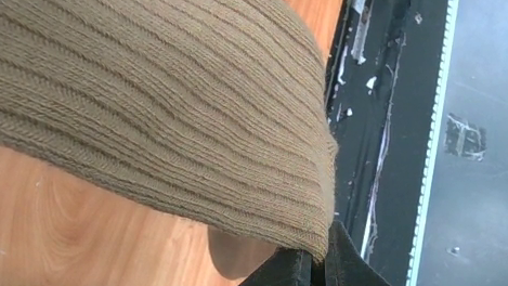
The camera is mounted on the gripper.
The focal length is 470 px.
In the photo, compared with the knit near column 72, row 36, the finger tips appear lower.
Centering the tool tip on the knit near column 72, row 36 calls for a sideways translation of 49 mm to the left.
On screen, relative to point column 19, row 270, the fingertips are higher.
